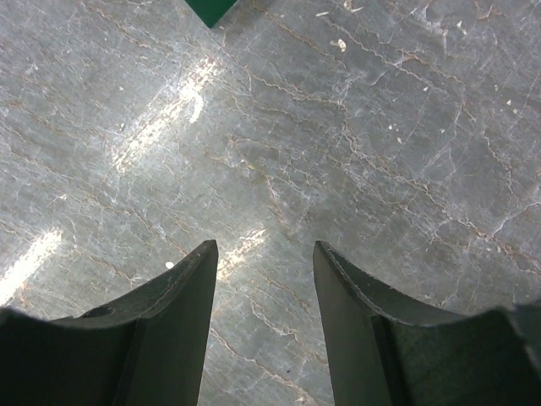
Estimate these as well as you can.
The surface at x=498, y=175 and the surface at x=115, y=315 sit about 251 millimetres from each other.
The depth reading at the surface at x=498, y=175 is 227 millimetres.
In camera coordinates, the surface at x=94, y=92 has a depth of 237 millimetres.
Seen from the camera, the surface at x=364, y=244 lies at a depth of 245 millimetres.
